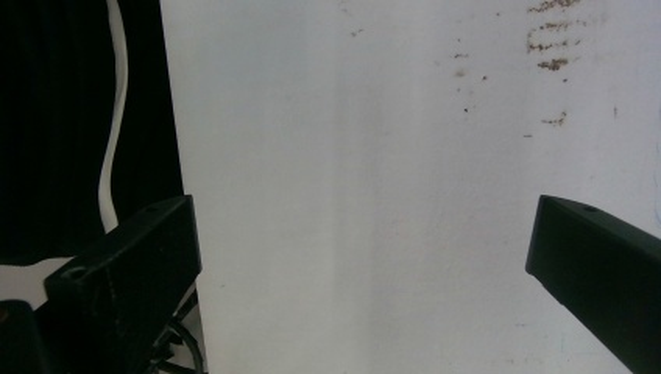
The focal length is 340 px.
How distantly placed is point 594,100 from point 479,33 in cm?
8.0

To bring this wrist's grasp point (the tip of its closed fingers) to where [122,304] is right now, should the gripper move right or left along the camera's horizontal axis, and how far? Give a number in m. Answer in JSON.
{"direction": "left", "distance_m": 0.048}

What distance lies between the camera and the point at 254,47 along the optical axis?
0.695 ft

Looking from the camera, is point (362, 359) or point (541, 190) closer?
point (541, 190)

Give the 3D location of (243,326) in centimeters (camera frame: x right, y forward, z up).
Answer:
(-6.1, 24.2, -10.0)

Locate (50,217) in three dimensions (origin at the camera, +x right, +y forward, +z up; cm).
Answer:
(-26.1, 31.4, -2.9)

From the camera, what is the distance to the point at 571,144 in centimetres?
20.6

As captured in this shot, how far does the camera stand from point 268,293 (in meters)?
0.236

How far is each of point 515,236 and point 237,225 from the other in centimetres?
18.3

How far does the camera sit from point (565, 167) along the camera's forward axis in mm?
209

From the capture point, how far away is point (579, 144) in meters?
0.206

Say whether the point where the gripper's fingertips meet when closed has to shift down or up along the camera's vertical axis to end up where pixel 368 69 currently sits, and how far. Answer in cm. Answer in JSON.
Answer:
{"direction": "up", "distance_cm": 7.9}

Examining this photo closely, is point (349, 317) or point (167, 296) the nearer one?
point (167, 296)

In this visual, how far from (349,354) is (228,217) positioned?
0.129 meters

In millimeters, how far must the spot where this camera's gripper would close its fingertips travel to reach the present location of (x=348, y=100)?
117

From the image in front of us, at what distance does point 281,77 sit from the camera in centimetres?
21.3

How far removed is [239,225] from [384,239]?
98mm

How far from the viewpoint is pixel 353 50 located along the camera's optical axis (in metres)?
0.208

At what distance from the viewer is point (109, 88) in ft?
0.998

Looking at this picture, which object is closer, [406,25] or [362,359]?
[406,25]

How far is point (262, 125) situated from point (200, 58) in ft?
0.190

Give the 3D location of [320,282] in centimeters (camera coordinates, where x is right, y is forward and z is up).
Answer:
(-0.7, 23.2, -6.6)

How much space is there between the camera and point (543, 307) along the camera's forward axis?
223mm

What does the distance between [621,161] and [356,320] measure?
0.195m

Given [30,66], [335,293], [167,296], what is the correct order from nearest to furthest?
[167,296] < [335,293] < [30,66]

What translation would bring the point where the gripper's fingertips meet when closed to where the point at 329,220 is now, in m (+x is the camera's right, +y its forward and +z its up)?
(-0.009, 0.113, -0.016)

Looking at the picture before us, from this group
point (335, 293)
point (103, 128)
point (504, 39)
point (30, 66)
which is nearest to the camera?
point (504, 39)
